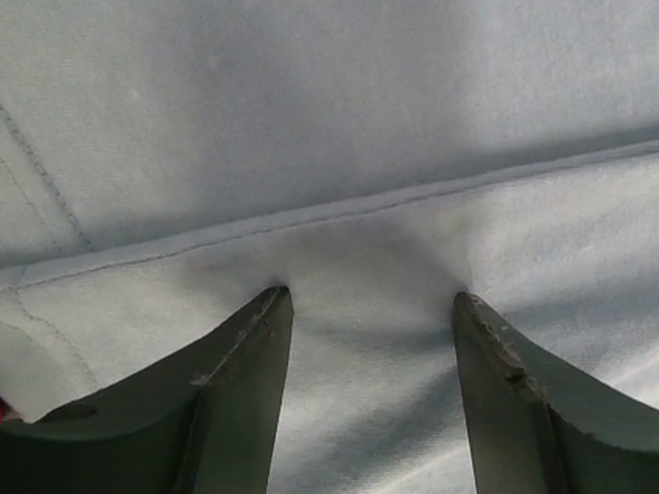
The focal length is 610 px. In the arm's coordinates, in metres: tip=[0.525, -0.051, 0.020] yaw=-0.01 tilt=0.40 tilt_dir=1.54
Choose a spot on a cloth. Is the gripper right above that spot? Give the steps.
Cloth: pixel (556, 81)
Spot straight below the gripper: (370, 304)
Offset right in the image ≈ 0.038 m
Offset up in the image ≈ 0.055 m
Image right, in the arm's axes = (cos(yaw), sin(yaw)) = (cos(-0.01), sin(-0.01)) = (1.000, -0.010)
Image up, in the arm's axes = (-sin(yaw), cos(yaw)) = (0.010, 1.000)
Move = offset right * image right + offset up * image up = 0.038 * (1.000, -0.010) + 0.055 * (0.010, 1.000) = (0.039, 0.055) m
New position = tip + move = (0.525, -0.051) + (0.039, 0.055) = (0.564, 0.004) m
Length of the move = sqrt(0.039^2 + 0.055^2) = 0.067 m
Lined up (within 0.02 m)? 0.067 >= 0.02, so no
